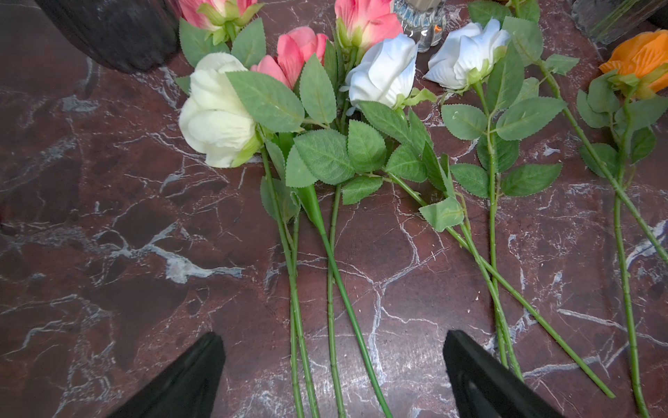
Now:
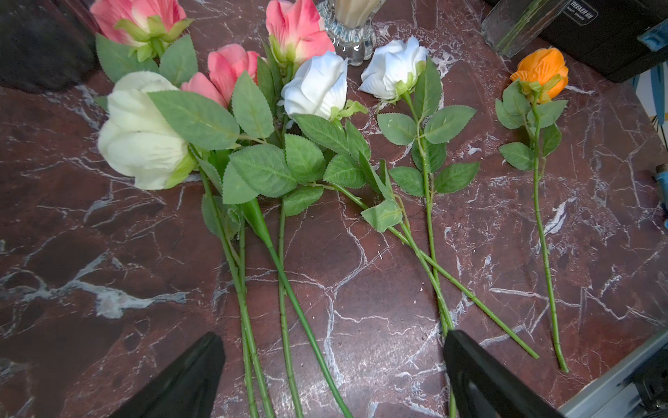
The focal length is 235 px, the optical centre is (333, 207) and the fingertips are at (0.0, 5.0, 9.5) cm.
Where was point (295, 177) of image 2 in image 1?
[354, 165]
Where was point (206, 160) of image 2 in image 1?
[271, 141]
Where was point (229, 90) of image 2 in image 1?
[295, 73]
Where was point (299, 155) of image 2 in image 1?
[360, 142]
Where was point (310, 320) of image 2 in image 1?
[356, 312]
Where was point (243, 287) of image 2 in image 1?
[295, 270]
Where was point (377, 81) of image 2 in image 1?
[446, 68]
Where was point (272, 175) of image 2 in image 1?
[332, 161]
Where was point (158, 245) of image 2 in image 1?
[220, 221]
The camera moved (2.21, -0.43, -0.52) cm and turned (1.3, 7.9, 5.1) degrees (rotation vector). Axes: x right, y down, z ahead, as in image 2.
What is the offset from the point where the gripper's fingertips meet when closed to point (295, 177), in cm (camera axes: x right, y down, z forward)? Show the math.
Match in image 1: (354, 165)
Lens distortion: small
With the camera's turn undone = (354, 165) rotated by (-1.3, -7.9, -5.1) degrees = (318, 170)
Disparity in x = 318 - 295 = 23 px
Pixels from centre = 318 - 333 = -15 px
Depth = (focal length · move right - pixels from centre · move ahead) / disparity = (235 · 2.21 - (-15) · (-0.52)) / 23 = (519.35 - 7.8) / 23 = 511.55 / 23 = 22.2 cm
Right of the camera = (x - centre x) · depth / focal length = (295 - 333) · 22.2 / 235 = -3.6 cm
Down from the camera = (y - centre y) · depth / focal length = (177 - 207) · 22.2 / 235 = -2.8 cm
Offset = (right, down, depth) - fingertips = (-3.6, -2.8, 22.2) - (0.0, 5.0, 9.5) = (-3.6, -7.8, 12.7) cm
If I closed now, would that point be between the fingertips? no
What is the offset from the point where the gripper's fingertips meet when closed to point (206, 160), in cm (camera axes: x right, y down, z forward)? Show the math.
Match in image 1: (271, 141)
Lens distortion: small
With the camera's turn undone = (271, 141) rotated by (-1.3, -7.9, -5.1) degrees = (230, 151)
Disparity in x = 230 - 206 = 24 px
Pixels from centre = 230 - 333 = -103 px
Depth = (focal length · move right - pixels from centre · move ahead) / disparity = (235 · 2.21 - (-103) · (-0.52)) / 24 = (519.35 - 53.56) / 24 = 465.79 / 24 = 19.4 cm
Right of the camera ≈ -10.5 cm
Down from the camera ≈ -3.7 cm
Offset = (right, down, depth) - fingertips = (-10.5, -3.7, 19.4) - (0.0, 5.0, 9.5) = (-10.5, -8.7, 9.9) cm
If I closed now, would that point be between the fingertips? no
